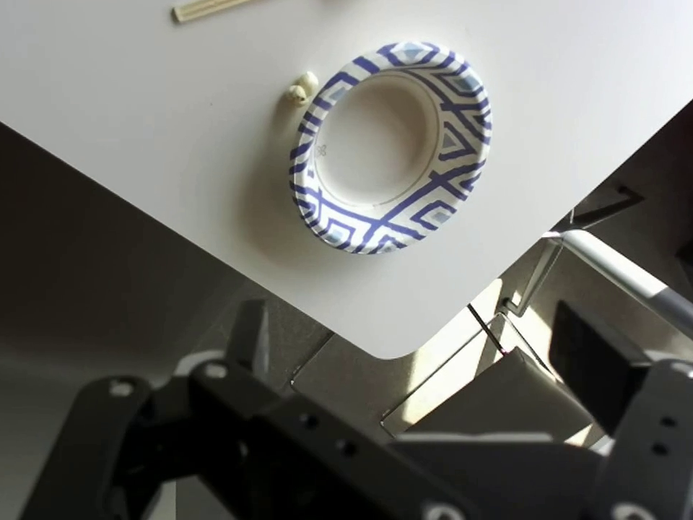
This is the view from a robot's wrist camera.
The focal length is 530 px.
**Question:** Checking: how far is the spot at pixel <304, 143> from my camera right now?
[A] 18.8 cm
[B] 32.9 cm
**Answer:** [B] 32.9 cm

**Question:** Quick one: depth of the spot at pixel <101, 492>?
[A] 15.8 cm
[B] 7.8 cm
**Answer:** [B] 7.8 cm

**Question:** Next, the distance between the spot at pixel <304, 143> and the spot at pixel <101, 492>.
[A] 27.3 cm
[B] 16.8 cm
[C] 10.4 cm
[D] 44.3 cm
**Answer:** [A] 27.3 cm

**Question:** How much distance lies between the spot at pixel <627, 92> and the spot at pixel <542, 266>, point to point?
[A] 65.7 cm
[B] 119.7 cm
**Answer:** [B] 119.7 cm

**Question:** How far from the camera would you say the spot at pixel <627, 92> is?
[A] 46.7 cm
[B] 74.6 cm
**Answer:** [A] 46.7 cm

**Question:** what is distance of the spot at pixel <9, 468> to the camera
[A] 62.3 cm
[B] 38.9 cm
**Answer:** [A] 62.3 cm

**Question:** How far from the spot at pixel <9, 468> is the spot at pixel <287, 257>?
[A] 49.5 cm
[B] 94.1 cm
**Answer:** [A] 49.5 cm

**Question:** What's nearer the camera in this picture, the spot at pixel <287, 257> or the spot at pixel <416, 311>?
[A] the spot at pixel <416, 311>
[B] the spot at pixel <287, 257>
**Answer:** [B] the spot at pixel <287, 257>

